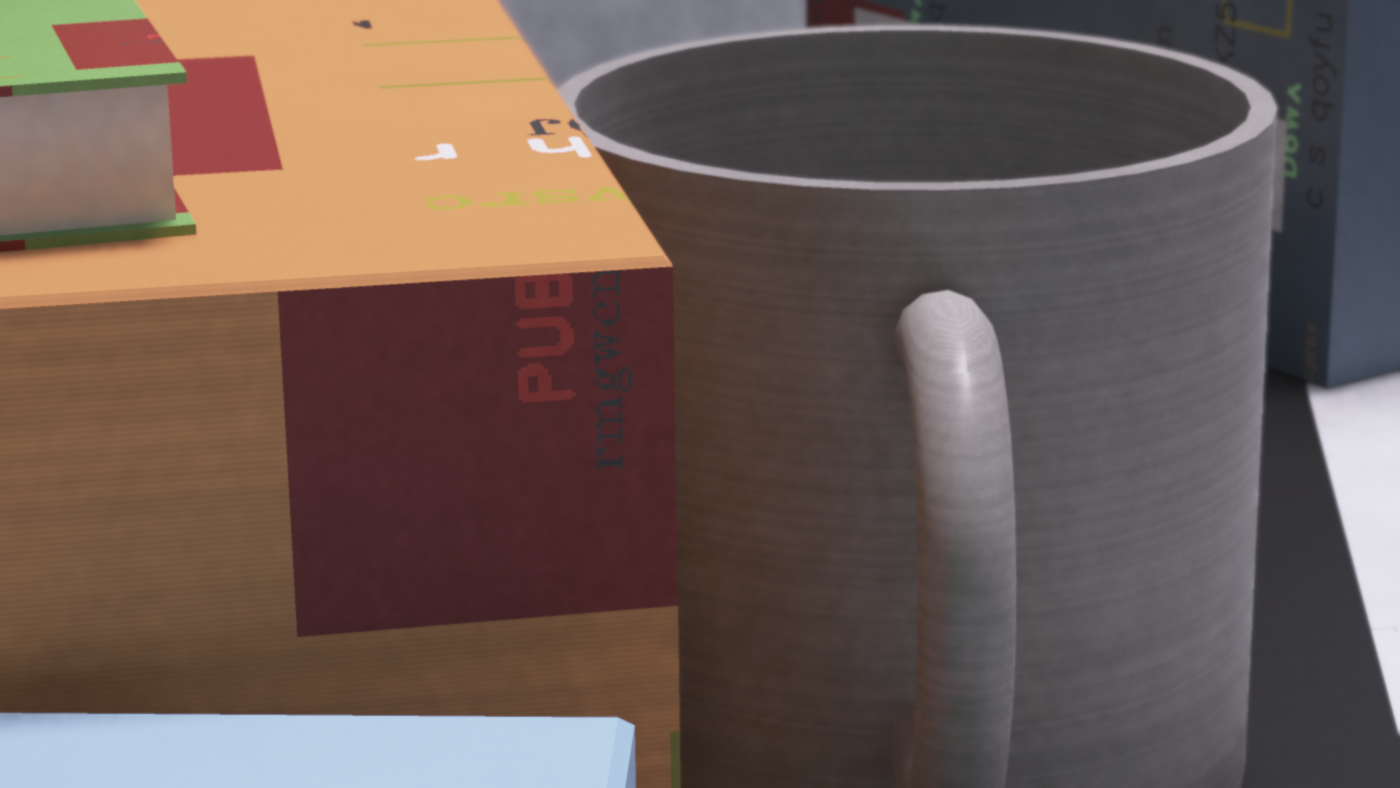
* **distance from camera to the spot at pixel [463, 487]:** 10.7 in
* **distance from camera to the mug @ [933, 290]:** 13.0 in
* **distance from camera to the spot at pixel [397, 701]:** 10.9 in
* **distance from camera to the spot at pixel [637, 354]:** 10.7 in
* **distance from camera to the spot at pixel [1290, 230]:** 20.8 in
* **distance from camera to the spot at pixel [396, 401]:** 10.6 in
